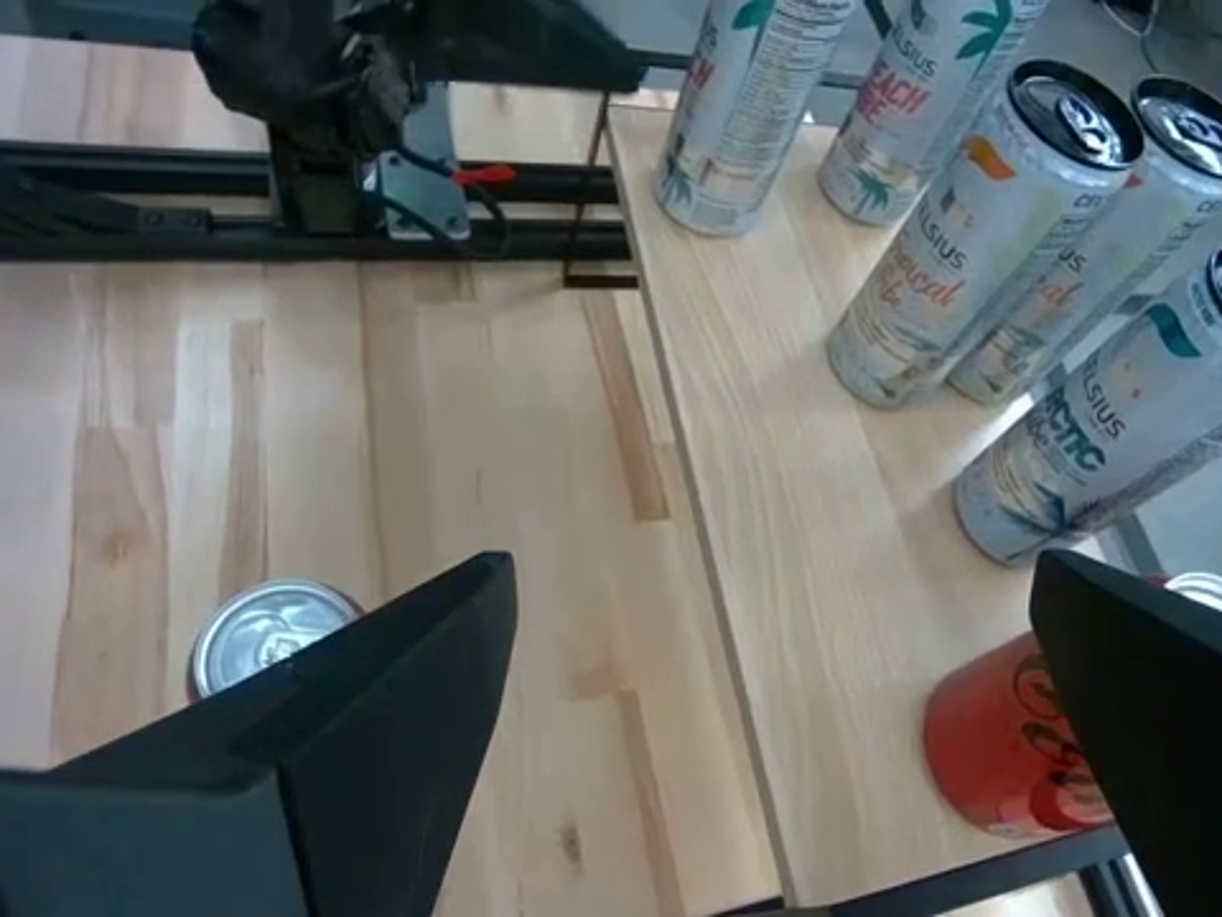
> open gripper how much for the white can at (1052, 149)?
about 5.1 cm
> How long is the white can at (1052, 149) in reality?
about 15.7 cm
> What is the distance between the camera and the white can at (1052, 149)?
about 27.2 cm
